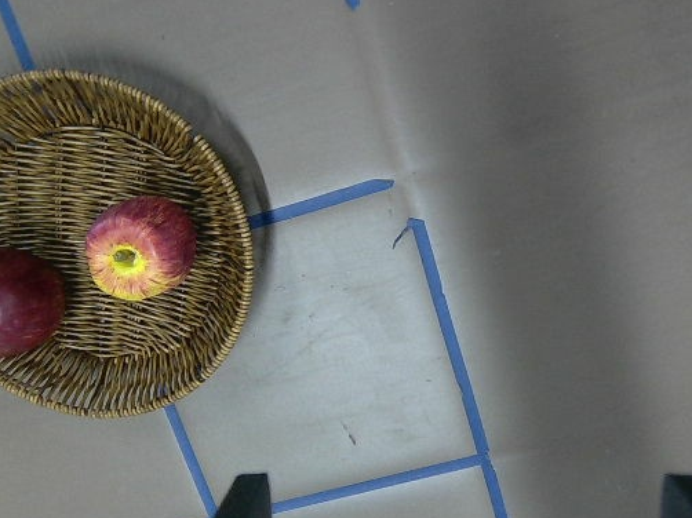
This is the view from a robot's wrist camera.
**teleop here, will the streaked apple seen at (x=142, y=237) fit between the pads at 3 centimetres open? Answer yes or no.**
no

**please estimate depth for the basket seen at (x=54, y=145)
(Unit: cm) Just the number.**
46.3

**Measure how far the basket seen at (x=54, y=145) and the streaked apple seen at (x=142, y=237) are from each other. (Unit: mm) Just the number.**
123

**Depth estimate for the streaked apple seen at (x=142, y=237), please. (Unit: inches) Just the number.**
16.1

